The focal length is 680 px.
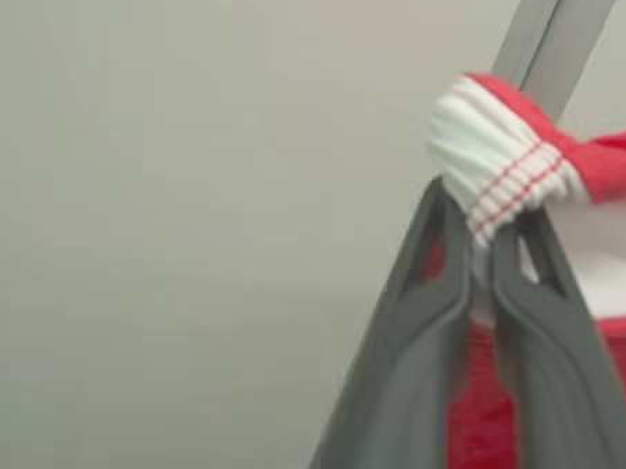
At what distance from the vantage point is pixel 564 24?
0.411 metres

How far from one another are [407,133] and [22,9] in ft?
0.731

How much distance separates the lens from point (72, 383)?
1.689 feet

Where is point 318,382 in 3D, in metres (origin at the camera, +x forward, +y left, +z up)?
(0.546, -0.007, -0.111)

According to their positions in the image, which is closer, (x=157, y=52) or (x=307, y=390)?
(x=157, y=52)

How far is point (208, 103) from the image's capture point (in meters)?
0.422

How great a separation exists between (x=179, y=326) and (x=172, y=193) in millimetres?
101

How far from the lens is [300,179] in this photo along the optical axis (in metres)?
0.455

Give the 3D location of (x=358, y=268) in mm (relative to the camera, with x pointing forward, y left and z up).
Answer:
(498, -33, -24)

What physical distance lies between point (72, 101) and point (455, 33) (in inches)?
8.77

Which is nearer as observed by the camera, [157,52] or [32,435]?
[157,52]

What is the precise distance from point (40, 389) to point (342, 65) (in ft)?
0.959

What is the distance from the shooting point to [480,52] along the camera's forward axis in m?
0.419

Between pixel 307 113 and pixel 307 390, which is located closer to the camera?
pixel 307 113

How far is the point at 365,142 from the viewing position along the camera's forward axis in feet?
1.463

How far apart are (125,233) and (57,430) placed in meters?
0.161

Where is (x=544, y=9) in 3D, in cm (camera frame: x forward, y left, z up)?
(40.6, -14.6, 14.5)

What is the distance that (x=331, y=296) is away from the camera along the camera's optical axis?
0.506 meters

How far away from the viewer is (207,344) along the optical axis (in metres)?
0.513

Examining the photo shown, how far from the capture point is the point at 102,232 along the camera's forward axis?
0.459 metres

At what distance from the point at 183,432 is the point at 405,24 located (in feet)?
1.109
